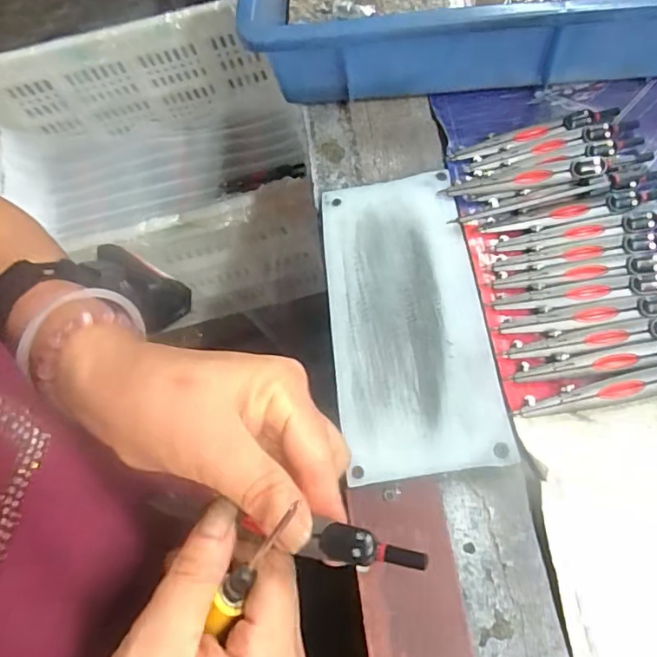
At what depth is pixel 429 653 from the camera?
27.0 cm

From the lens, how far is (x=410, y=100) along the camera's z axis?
40.1 centimetres

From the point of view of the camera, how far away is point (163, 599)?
22.4 centimetres

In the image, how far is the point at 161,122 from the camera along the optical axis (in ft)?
2.780

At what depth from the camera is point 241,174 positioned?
2.627 ft

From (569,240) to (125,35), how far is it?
666mm

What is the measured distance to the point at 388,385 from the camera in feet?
1.024

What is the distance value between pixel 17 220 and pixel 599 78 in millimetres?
419

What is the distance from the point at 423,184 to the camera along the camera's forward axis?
0.361 m

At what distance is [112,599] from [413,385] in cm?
17.6

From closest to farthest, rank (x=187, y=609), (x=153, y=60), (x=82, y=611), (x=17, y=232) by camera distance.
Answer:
(x=187, y=609)
(x=82, y=611)
(x=17, y=232)
(x=153, y=60)

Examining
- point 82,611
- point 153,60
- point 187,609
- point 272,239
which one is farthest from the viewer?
point 153,60

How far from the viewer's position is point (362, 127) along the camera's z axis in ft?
1.313

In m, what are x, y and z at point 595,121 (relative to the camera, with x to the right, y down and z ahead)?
(0.197, -0.152, 0.356)

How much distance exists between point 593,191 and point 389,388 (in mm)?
189

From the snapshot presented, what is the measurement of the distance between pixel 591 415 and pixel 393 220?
172 mm

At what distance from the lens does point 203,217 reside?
573mm

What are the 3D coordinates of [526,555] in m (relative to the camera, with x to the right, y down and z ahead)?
(0.104, 0.114, 0.278)

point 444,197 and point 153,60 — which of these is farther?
point 153,60

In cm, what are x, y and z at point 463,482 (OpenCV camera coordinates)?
(7.6, 8.2, 29.5)

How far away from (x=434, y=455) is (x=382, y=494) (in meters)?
0.035

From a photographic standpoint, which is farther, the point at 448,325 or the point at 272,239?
the point at 272,239
